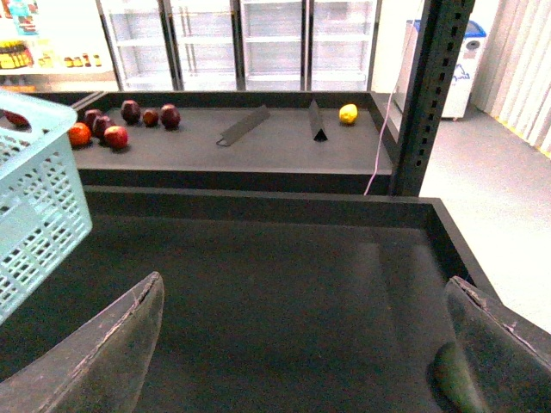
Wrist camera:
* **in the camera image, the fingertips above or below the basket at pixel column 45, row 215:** below
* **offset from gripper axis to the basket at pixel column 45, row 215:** left by 29.5 centimetres / down by 14.7 centimetres
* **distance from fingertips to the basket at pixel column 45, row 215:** 43.6 centimetres
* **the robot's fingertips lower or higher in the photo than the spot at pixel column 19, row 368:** higher
